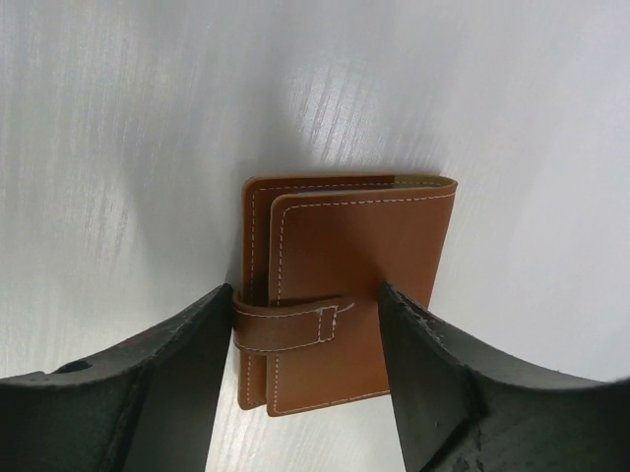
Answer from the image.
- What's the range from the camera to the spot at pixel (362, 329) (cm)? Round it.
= 15
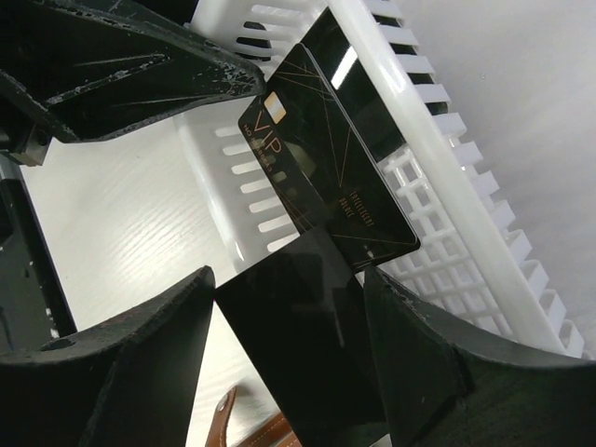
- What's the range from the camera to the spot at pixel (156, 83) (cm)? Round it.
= 14
